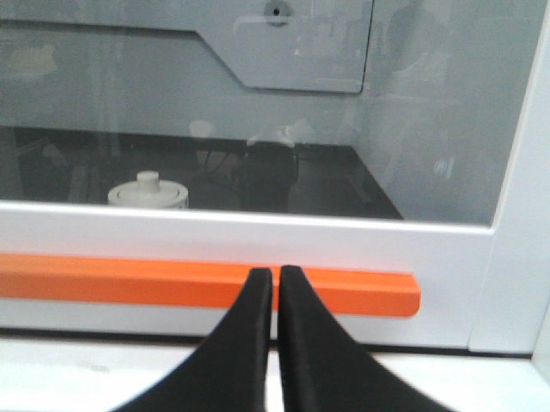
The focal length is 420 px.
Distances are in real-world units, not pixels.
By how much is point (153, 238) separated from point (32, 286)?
3.29 inches

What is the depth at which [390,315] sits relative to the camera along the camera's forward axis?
295mm

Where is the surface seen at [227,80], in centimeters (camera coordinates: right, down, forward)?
(-11.6, -25.4, 95.4)

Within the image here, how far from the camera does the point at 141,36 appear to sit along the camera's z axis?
0.947m

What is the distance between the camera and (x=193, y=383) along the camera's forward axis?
0.212 ft

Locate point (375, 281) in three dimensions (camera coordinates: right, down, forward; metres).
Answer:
(0.067, 0.062, 0.298)

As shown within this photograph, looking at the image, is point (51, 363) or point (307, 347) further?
point (51, 363)

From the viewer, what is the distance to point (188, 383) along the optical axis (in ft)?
0.212

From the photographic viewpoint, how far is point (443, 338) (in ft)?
1.068

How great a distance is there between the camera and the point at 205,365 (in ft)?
0.231

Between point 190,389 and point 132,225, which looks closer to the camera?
point 190,389

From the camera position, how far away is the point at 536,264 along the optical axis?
303mm

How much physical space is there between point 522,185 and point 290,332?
0.253 m

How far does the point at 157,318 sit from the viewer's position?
31.6 cm

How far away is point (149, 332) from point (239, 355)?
28.5 centimetres

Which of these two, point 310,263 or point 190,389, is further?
point 310,263

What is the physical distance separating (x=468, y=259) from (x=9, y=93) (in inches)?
42.46

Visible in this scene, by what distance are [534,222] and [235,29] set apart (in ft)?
2.693

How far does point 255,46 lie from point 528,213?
2.535 feet

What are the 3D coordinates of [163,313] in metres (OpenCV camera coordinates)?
(-0.085, 0.089, 0.312)

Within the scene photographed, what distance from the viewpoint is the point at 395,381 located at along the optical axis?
68 millimetres
